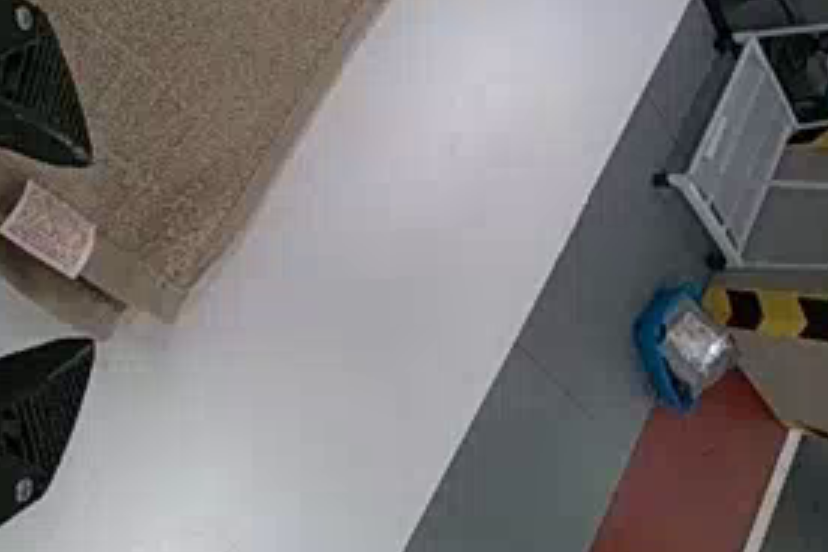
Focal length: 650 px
Prompt: Is the width of the pale label above 5 centimeters? (yes/no)
Response: No.

